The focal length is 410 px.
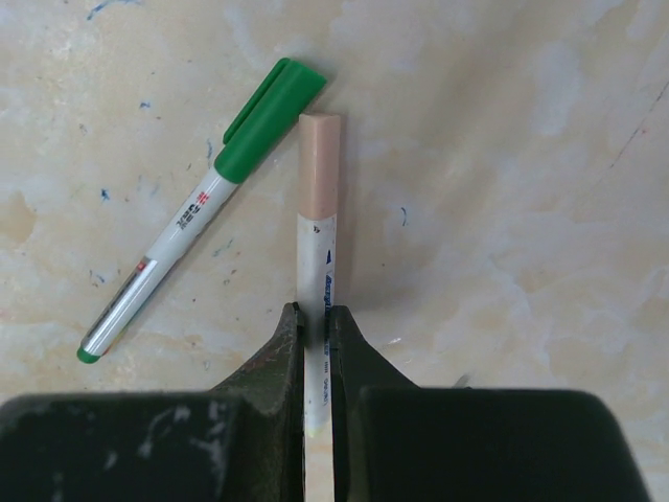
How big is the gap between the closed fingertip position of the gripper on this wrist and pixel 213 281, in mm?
43

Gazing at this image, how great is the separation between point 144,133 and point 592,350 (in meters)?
0.179

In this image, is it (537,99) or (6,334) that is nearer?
(537,99)

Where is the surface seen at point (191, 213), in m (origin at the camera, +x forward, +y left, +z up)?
(0.132, 0.046, 0.013)

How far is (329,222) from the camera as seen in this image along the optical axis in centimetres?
12.7

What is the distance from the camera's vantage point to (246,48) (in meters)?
0.120

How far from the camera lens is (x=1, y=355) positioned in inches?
6.85

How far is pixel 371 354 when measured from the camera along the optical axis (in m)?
0.096

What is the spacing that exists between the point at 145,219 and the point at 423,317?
0.107 meters

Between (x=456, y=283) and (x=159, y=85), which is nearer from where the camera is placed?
(x=159, y=85)

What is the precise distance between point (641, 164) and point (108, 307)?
0.189 meters

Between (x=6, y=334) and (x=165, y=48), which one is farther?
(x=6, y=334)

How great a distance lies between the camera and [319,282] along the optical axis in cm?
13.4

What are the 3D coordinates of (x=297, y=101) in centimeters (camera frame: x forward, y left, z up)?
(11.6, 1.1, 4.3)

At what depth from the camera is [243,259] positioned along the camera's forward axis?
14.8 cm

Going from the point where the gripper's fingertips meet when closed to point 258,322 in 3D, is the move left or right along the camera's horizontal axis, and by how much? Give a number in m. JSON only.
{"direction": "left", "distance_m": 0.026}

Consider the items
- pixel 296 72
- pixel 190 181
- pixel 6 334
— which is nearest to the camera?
pixel 296 72

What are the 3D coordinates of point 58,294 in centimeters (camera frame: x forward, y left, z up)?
(15.9, 10.9, -1.6)

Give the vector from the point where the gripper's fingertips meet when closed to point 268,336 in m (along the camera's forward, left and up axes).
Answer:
(0.013, 0.022, -0.012)

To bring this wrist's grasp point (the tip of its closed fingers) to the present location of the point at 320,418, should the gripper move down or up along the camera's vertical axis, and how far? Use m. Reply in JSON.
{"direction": "down", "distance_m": 0.027}

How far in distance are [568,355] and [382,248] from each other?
86 millimetres

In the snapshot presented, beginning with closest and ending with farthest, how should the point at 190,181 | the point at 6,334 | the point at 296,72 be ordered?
the point at 296,72 → the point at 190,181 → the point at 6,334

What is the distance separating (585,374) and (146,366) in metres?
0.179

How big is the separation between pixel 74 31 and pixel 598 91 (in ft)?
0.512

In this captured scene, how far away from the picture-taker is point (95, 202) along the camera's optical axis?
143mm

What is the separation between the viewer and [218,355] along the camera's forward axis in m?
0.167

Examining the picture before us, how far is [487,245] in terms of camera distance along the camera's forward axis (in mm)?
141
